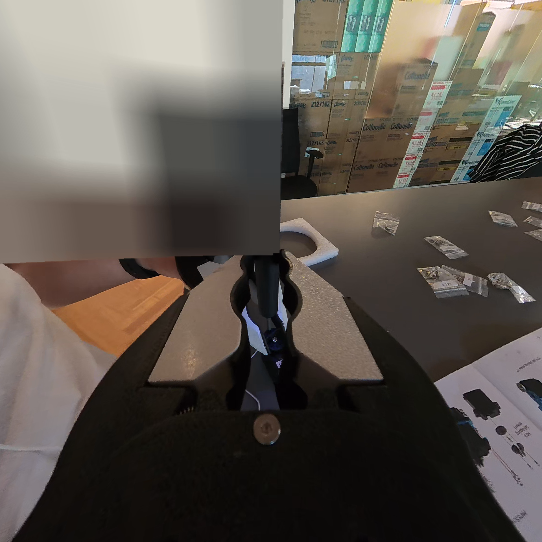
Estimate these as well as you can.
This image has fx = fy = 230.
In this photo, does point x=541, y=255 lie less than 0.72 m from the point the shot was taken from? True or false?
True
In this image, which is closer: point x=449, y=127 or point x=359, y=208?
Point x=359, y=208, I think.
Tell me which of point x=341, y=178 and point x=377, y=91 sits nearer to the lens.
I'd say point x=377, y=91.
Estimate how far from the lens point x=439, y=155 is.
About 2.99 m from the camera.
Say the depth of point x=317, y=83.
Close to 2.13 m.
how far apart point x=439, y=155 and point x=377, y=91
~1.37 m
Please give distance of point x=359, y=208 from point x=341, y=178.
Straight line: 2.65 m.
